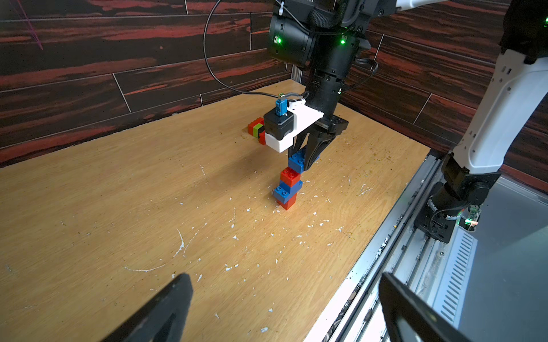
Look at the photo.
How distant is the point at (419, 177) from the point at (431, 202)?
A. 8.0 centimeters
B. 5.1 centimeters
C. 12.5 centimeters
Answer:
C
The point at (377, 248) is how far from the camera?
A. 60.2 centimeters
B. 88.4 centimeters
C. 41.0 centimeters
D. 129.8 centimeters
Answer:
C
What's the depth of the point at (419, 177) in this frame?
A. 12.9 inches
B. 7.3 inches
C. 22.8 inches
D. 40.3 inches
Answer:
C
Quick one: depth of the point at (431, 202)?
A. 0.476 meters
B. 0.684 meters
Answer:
A
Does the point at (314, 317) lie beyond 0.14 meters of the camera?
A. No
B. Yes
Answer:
B
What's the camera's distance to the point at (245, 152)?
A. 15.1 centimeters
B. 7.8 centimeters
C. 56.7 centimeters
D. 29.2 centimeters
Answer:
C
